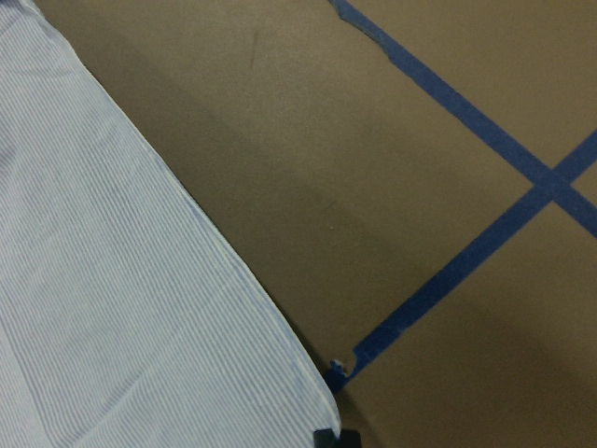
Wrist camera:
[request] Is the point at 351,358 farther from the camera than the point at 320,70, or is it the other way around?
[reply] The point at 320,70
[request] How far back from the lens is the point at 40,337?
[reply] ~25.3 centimetres
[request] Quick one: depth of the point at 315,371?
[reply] ~20.0 centimetres
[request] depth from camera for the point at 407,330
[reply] ~20.0 centimetres
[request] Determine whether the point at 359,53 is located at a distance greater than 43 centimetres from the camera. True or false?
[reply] False
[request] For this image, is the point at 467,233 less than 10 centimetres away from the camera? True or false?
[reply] False
